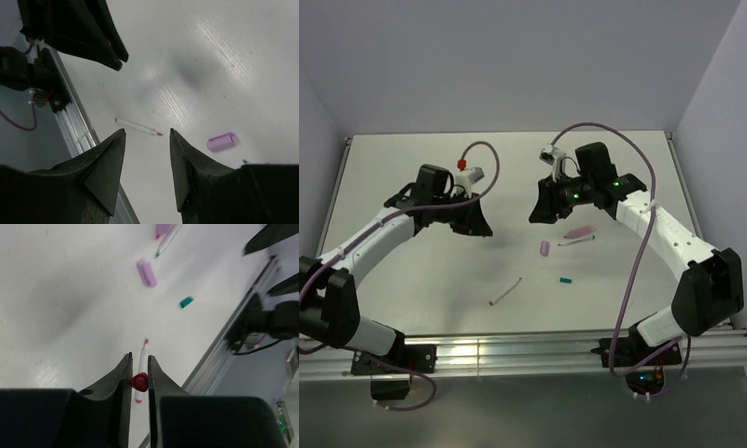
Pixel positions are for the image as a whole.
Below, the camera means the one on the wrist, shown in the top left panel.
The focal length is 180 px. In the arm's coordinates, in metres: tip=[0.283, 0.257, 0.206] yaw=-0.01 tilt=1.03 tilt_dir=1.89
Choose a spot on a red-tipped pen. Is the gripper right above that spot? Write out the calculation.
Red-tipped pen: pixel (139, 126)
Going straight down, the gripper lands at: (204, 128)
Error right in the picture ≈ -0.135 m
Error up in the picture ≈ 0.003 m
Picture right, in the arm's axes = (cos(yaw), sin(yaw)) = (cos(-0.01), sin(-0.01)) = (1.000, -0.010)
Picture up, in the arm's axes = (-sin(yaw), cos(yaw)) = (0.010, 1.000)
Move = error right × picture right + error up × picture up = -0.135 × (1.000, -0.010) + 0.003 × (0.010, 1.000) = (-0.135, 0.004) m
New position = tip + move = (0.283, 0.257) + (-0.135, 0.004) = (0.148, 0.261) m
Length of the move = √((-0.135)² + 0.004²) = 0.135 m
Lined up (within 0.02 m)? 0.135 ≥ 0.02, so no
